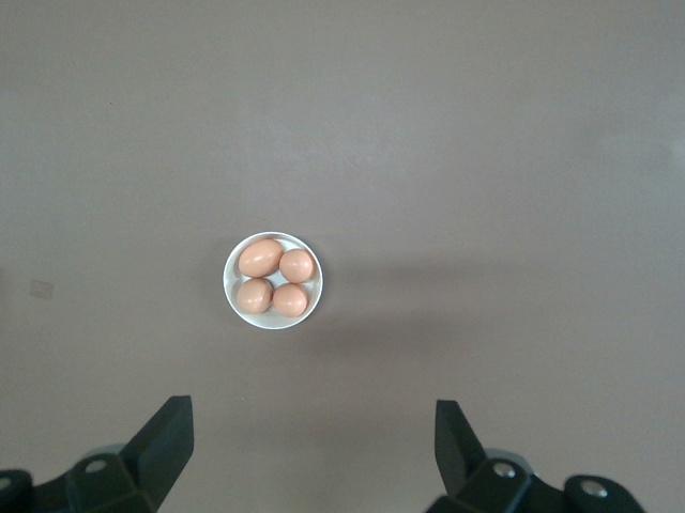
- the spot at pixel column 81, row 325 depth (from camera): 55.3 cm
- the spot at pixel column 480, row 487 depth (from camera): 9.8 cm
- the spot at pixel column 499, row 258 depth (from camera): 54.4 cm
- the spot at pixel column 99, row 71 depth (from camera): 51.0 cm
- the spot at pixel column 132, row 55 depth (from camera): 50.7 cm
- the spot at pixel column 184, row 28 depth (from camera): 50.3 cm
